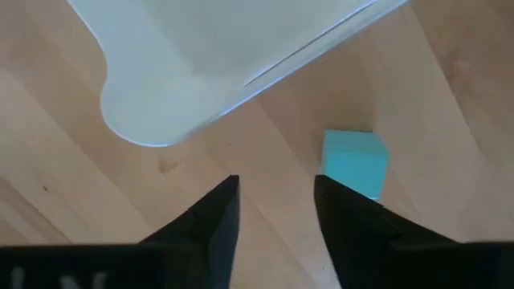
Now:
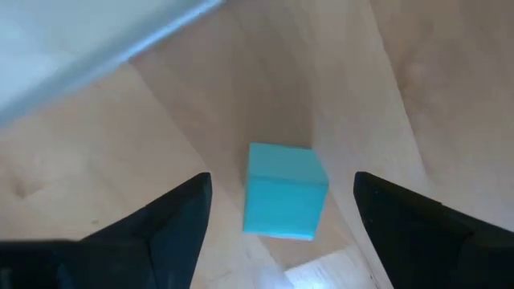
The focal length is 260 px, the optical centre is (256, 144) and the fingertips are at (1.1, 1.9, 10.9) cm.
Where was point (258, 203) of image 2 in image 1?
[334, 168]
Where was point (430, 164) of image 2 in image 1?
[479, 137]
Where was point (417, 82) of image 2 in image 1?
[463, 73]
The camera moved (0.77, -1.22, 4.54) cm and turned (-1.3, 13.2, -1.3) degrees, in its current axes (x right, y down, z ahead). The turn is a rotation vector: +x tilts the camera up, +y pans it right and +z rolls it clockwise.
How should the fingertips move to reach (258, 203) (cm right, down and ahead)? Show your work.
Same point in image 1: (334, 168)
Lens distortion: small
Corrected for the turn = (334, 168) rotated by (1.3, -13.2, 1.3) degrees = (271, 162)
Parallax in y = 162 - 203 = -41 px
Pixels from centre = 162 - 144 = 18 px
Depth = (focal length * move down - pixels from centre * move ahead) / parallax = (260 * (-1.22) - 18 * 4.54) / (-41) = (-317.2 - 81.72) / (-41) = -398.92 / (-41) = 9.7 cm
Right of the camera = (x - centre x) * depth / focal length = (258 - 256) * 9.7 / 260 = 0.1 cm
Down from the camera = (y - centre y) * depth / focal length = (203 - 144) * 9.7 / 260 = 2.2 cm
Offset = (right, down, depth) - fingertips = (0.1, 2.2, 9.7) - (1.1, 1.9, 10.9) = (-1.0, 0.3, -1.2) cm
Would the fingertips close on that exact spot? yes
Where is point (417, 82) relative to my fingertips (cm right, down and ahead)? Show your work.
Same point in image 1: (463, 73)
Lens distortion: small
Corrected for the turn = (463, 73) rotated by (1.3, -13.2, 1.3) degrees = (381, 80)
Parallax in x = 381 - 417 = -36 px
Pixels from centre = 381 - 256 = 125 px
Depth = (focal length * move right - pixels from centre * move ahead) / parallax = (260 * 0.77 - 125 * 4.54) / (-36) = (200.2 - 567.5) / (-36) = -367.3 / (-36) = 10.2 cm
Right of the camera = (x - centre x) * depth / focal length = (417 - 256) * 10.2 / 260 = 6.3 cm
Down from the camera = (y - centre y) * depth / focal length = (82 - 144) * 10.2 / 260 = -2.4 cm
Offset = (right, down, depth) - fingertips = (6.3, -2.4, 10.2) - (1.1, 1.9, 10.9) = (5.2, -4.3, -0.7) cm
Would the fingertips close on that exact spot? no
